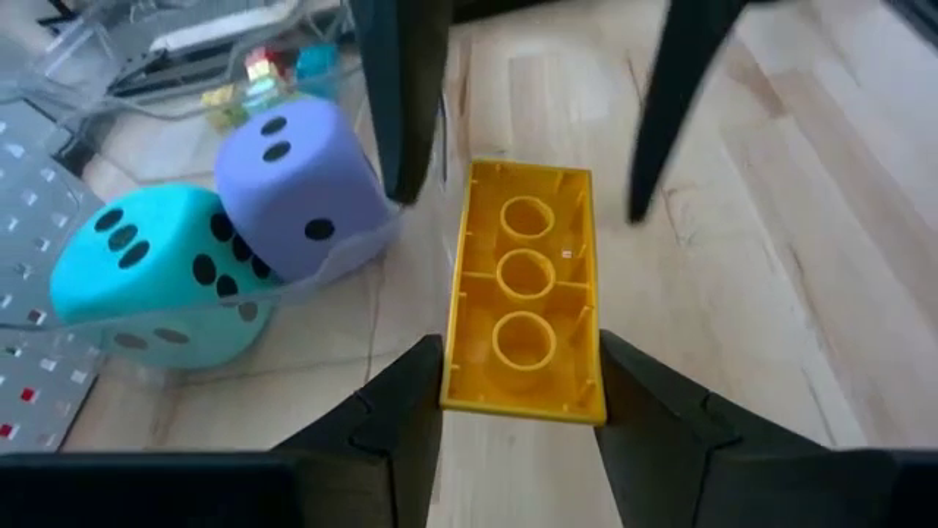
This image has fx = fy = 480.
will need to grip the yellow block, how wide is it
0.031 m.

what is distance of the yellow block to the camera
0.111 m.

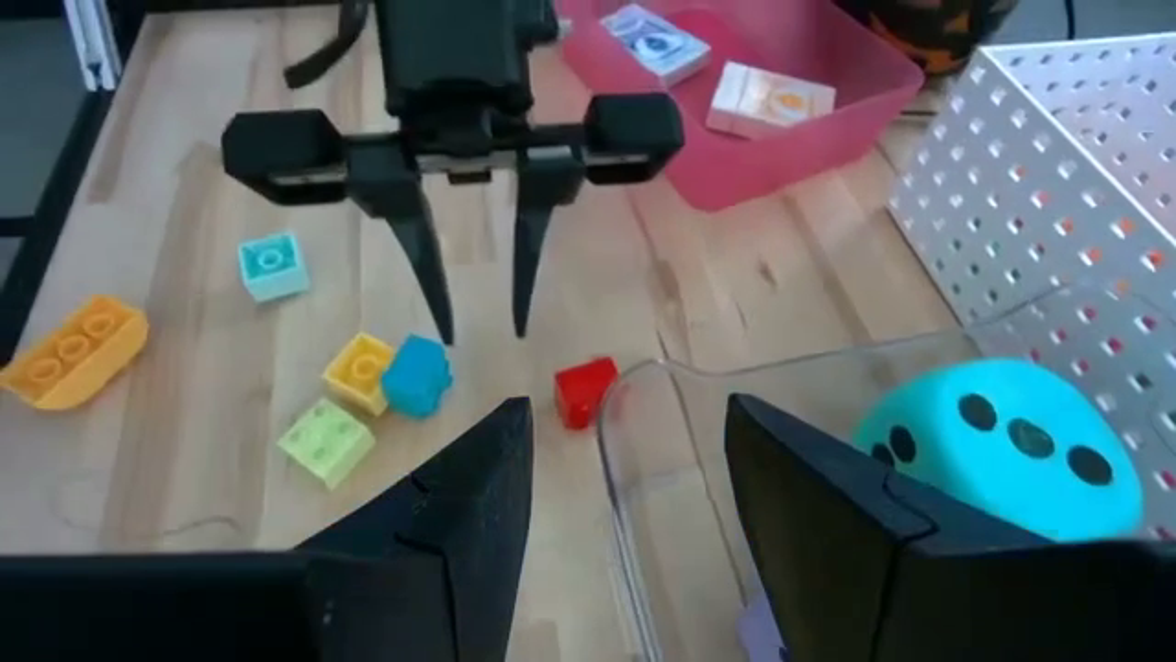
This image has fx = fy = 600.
will need to grip the light green block @ (327, 442), how wide is it
0.037 m.

what is distance of the light green block @ (327, 442) to the camera
0.292 m.

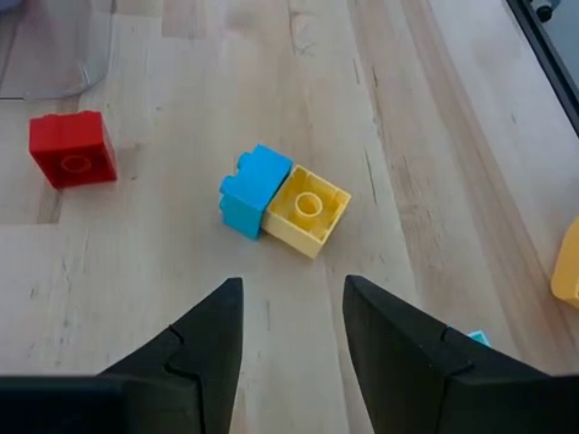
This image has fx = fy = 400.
will need to grip the red block, how wide is it
0.032 m.

what is distance of the red block to the camera
0.178 m.

